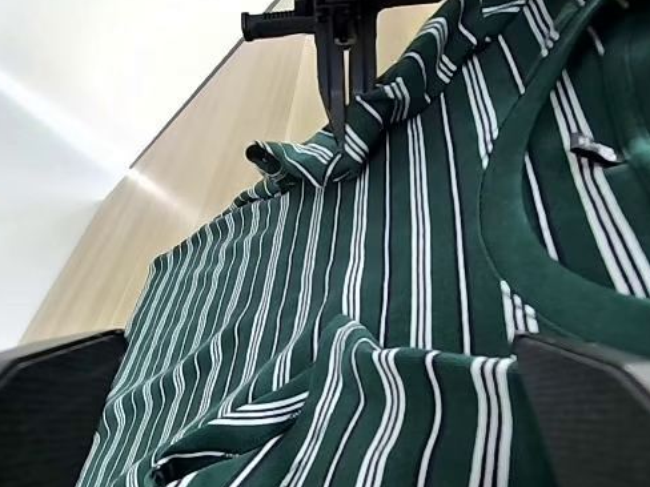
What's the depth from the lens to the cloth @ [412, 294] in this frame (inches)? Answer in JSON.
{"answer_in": 6.7}
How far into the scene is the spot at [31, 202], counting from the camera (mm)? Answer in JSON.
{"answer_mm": 799}
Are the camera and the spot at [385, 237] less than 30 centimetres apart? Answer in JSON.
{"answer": true}
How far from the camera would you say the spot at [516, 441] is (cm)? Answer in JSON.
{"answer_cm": 10.6}
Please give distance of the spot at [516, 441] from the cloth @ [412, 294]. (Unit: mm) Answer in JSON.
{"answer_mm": 74}
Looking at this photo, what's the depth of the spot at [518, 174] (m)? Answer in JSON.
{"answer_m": 0.169}
